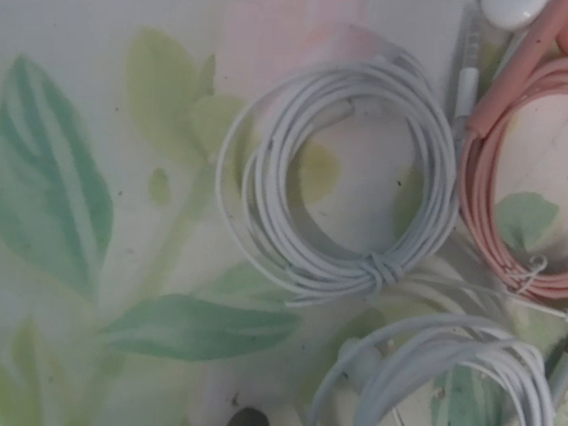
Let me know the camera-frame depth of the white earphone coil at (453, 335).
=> Approximately 10.2 cm
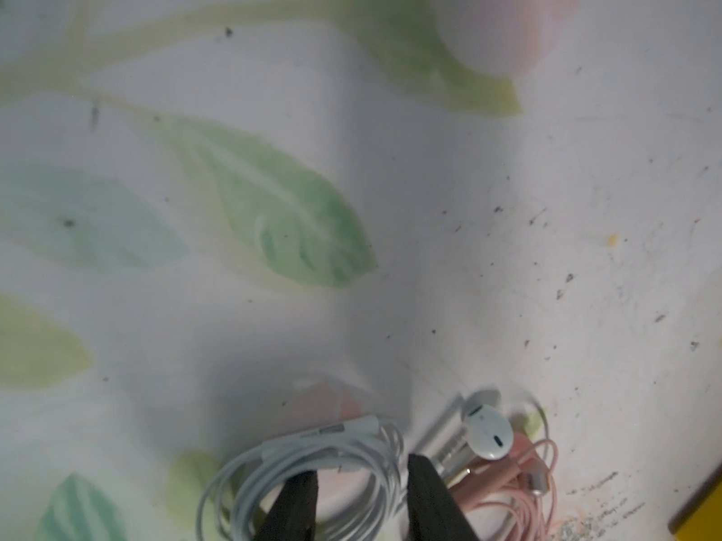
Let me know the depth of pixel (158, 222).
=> Approximately 6.8 cm
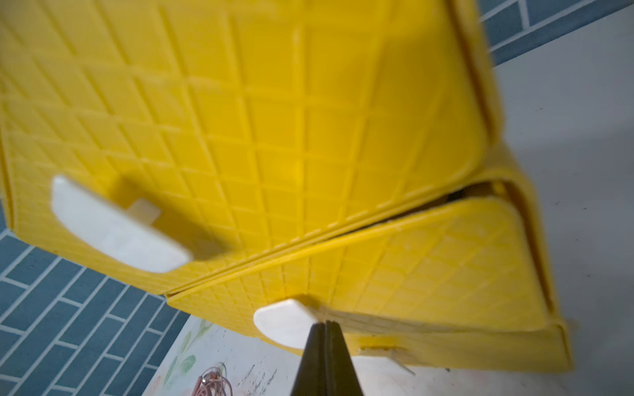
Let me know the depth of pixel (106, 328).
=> Approximately 46.7 cm
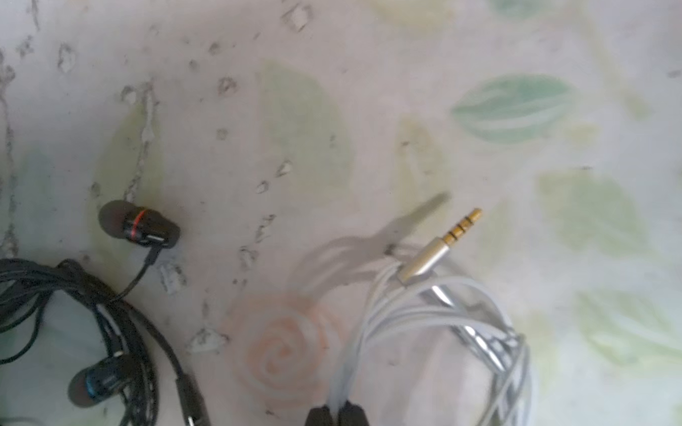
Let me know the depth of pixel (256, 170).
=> Approximately 10.8 cm
